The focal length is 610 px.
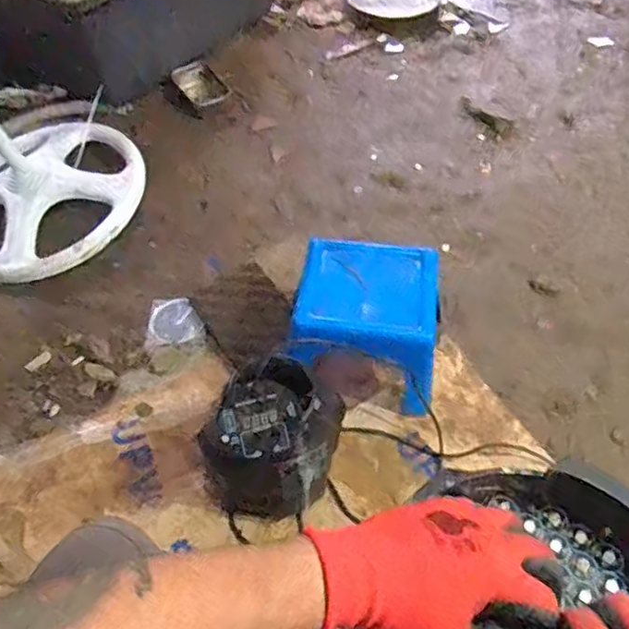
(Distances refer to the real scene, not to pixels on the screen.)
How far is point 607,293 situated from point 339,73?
103.7cm

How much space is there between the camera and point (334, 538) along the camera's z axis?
37.1 centimetres

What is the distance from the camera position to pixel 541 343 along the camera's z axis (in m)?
1.24

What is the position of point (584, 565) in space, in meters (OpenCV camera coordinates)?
(0.199, 0.185, 0.439)

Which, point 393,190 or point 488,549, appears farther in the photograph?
point 393,190

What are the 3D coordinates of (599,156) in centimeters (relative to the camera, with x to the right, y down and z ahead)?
(72.6, -40.0, 157.2)

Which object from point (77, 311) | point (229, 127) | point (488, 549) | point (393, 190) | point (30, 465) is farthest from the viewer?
point (229, 127)

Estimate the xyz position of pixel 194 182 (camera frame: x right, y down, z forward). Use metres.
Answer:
(-0.288, -0.315, 1.472)

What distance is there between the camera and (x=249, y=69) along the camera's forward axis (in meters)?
1.85

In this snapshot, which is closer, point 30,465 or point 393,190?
point 30,465

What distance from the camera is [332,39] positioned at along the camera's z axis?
1976 millimetres

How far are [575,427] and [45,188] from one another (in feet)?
3.98

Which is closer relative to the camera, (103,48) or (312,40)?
(103,48)

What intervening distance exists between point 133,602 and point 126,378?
0.90 metres

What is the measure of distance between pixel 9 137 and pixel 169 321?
2.199ft

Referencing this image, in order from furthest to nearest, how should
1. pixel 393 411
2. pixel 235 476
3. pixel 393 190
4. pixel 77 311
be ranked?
pixel 393 190 → pixel 77 311 → pixel 393 411 → pixel 235 476

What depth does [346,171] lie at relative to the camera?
155.5 centimetres

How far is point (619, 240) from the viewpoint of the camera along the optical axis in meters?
1.41

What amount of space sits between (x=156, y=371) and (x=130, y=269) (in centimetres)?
30.1

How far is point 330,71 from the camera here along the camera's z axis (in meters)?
1.88

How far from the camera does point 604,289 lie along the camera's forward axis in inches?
52.27

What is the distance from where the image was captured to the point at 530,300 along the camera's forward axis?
131.0 centimetres

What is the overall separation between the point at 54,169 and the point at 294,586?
135.0 cm
